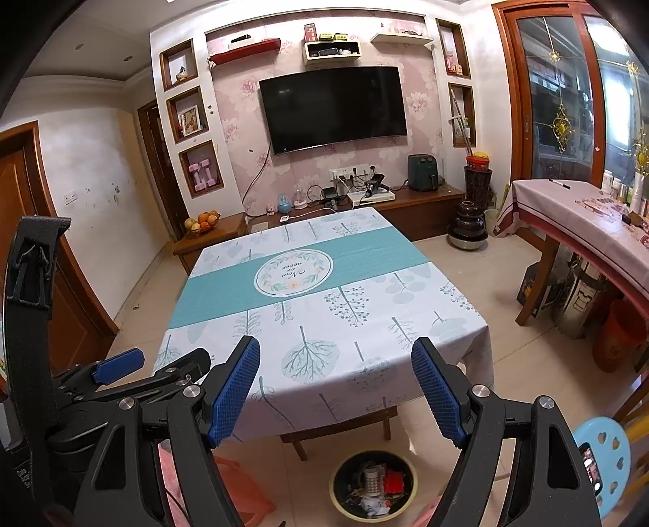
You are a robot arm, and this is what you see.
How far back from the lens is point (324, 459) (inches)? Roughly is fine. 32 inches.
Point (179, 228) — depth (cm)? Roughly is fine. 290 centimeters.
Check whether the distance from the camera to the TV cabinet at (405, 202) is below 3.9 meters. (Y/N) Y.
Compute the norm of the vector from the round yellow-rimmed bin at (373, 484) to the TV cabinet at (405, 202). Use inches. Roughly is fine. 70 inches.
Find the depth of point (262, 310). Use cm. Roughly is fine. 55 centimeters.
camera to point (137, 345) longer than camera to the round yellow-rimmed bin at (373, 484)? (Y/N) Y.
